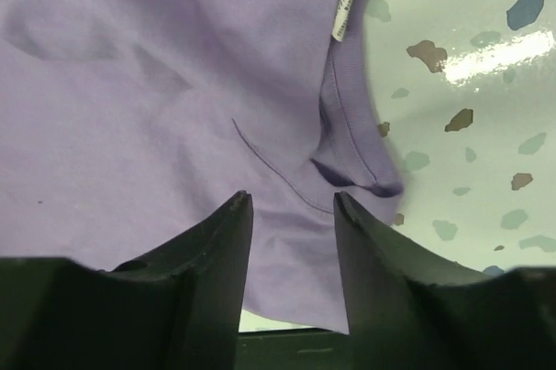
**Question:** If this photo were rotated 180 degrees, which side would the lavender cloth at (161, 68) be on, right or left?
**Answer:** right

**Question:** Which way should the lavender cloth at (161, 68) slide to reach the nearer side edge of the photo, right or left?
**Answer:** left

